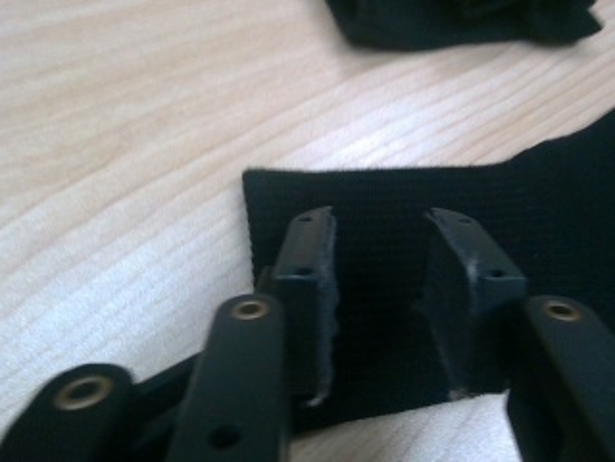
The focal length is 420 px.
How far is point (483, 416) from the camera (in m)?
0.109
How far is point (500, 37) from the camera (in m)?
0.183
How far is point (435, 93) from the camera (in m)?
0.165
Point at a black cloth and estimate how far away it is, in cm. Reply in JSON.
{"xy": [396, 24], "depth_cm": 16.7}
